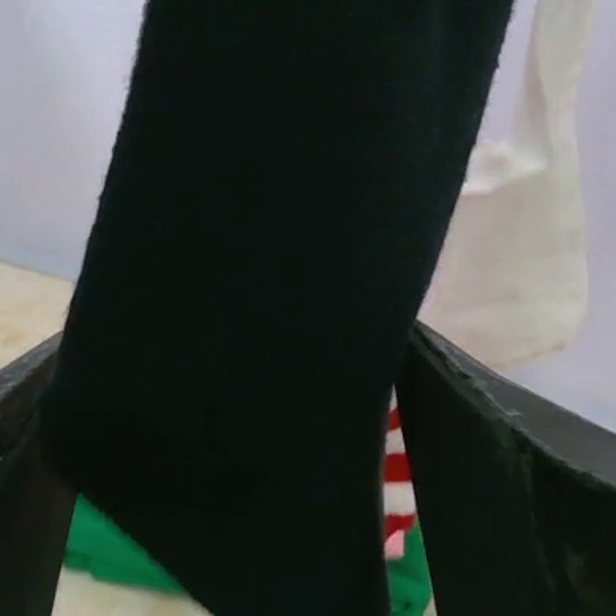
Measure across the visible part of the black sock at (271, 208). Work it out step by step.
Actual span ≈ 4.8 cm
Edges: (110, 170), (440, 248)
Span in pixels = √((440 − 110)² + (248 − 170)²) = 339 px
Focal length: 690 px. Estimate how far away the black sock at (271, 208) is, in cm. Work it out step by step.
Distance = focal length × actual span / span in pixels = 690 × 4.8 / 339 = 9.8 cm
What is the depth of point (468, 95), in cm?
9.3
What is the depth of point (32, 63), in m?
0.556
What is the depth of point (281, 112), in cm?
8.9
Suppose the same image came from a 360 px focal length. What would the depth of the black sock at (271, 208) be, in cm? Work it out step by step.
Distance = focal length × actual span / span in pixels = 360 × 4.8 / 339 = 5.1 cm
